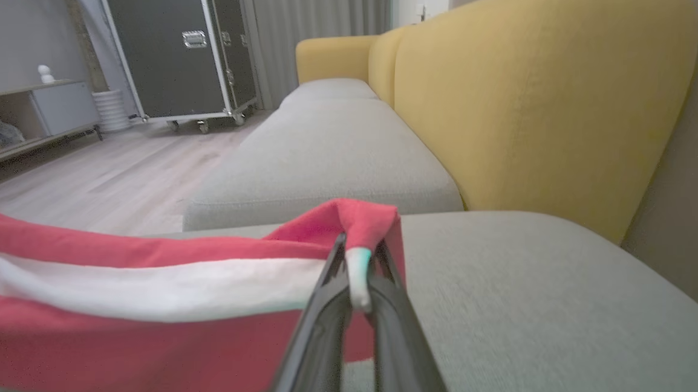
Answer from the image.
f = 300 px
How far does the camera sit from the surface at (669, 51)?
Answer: 16.3 in.
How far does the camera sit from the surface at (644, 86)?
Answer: 16.9 in.
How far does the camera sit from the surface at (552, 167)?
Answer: 19.2 in.
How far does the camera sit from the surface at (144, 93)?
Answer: 91.9 in.
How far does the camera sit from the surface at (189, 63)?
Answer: 89.1 in.
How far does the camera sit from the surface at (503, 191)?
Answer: 20.8 in.
